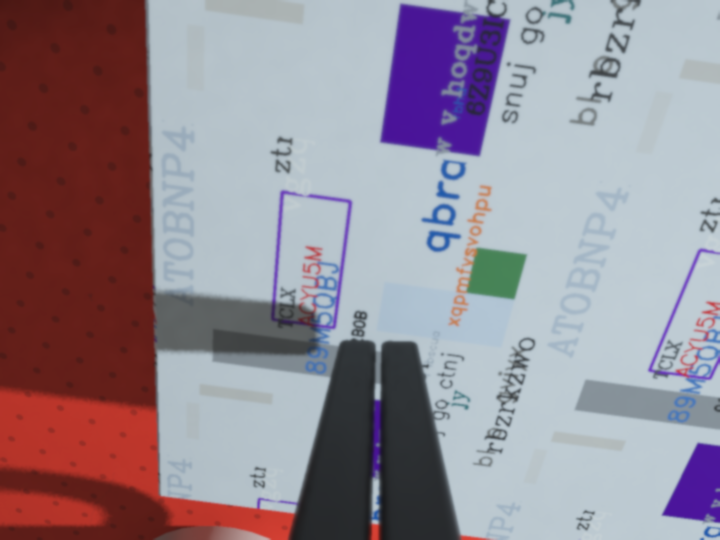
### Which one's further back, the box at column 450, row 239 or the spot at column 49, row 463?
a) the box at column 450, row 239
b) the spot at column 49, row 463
b)

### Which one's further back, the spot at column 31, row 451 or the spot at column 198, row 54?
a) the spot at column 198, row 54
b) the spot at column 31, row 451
b)

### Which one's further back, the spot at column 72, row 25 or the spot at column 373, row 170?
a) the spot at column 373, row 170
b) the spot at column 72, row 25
b)

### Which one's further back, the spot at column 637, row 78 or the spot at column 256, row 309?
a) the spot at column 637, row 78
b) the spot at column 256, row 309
b)

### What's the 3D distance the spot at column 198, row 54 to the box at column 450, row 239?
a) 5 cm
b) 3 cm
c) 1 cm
a)

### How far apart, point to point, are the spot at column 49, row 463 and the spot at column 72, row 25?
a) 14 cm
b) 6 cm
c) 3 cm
a)

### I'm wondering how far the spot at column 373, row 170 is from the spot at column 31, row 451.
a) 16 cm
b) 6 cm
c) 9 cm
a)

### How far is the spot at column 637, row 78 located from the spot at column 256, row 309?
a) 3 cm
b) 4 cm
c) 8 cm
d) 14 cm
c)

